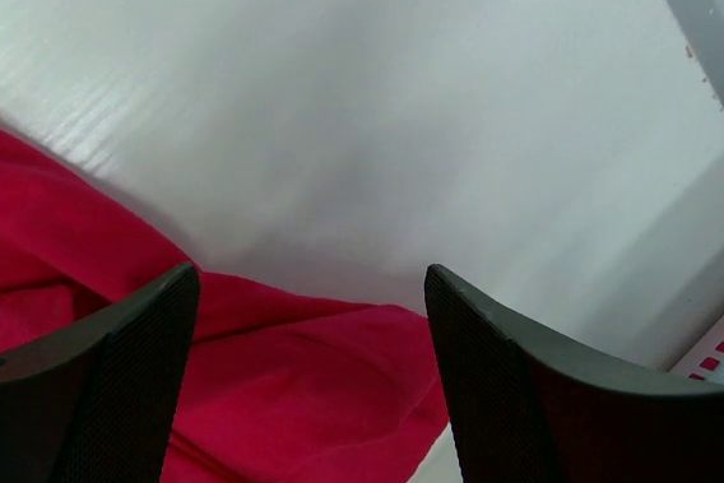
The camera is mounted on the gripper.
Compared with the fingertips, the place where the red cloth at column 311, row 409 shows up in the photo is lower.
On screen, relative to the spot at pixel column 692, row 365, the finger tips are higher.
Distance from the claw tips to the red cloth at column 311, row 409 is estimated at 6.7 centimetres.
